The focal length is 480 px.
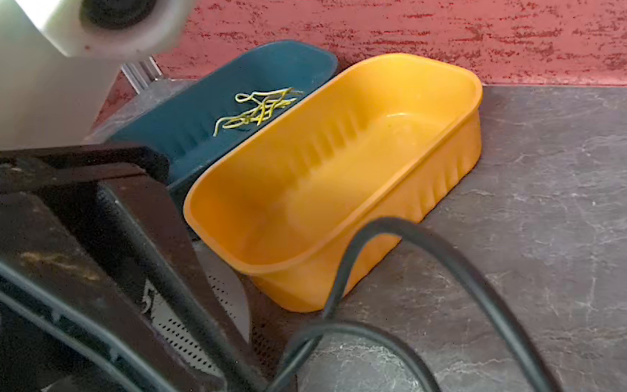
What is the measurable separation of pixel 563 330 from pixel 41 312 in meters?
0.265

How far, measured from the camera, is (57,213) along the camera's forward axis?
0.536 feet

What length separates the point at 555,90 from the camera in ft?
1.443

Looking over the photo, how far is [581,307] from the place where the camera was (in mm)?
280

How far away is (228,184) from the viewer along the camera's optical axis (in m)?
0.451

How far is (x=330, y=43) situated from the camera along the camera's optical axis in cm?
62.7

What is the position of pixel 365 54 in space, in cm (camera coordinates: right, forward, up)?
(6.9, 60.3, 16.6)

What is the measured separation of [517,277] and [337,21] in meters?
0.390

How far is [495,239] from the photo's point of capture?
1.138 ft

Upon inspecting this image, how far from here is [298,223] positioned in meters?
0.451

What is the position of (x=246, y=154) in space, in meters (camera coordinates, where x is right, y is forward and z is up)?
(-0.052, 0.454, 0.034)

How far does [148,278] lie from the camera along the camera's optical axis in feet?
0.527

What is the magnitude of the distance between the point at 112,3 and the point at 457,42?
0.445 meters

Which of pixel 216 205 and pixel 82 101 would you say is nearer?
pixel 82 101

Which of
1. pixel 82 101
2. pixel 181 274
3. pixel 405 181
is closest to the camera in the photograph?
pixel 181 274

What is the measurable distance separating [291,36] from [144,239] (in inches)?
21.16

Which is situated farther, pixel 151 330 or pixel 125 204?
pixel 125 204

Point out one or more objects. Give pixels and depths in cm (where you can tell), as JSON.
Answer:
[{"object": "teal tub", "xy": [282, 61], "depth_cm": 59.7}, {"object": "cable", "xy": [389, 222]}]
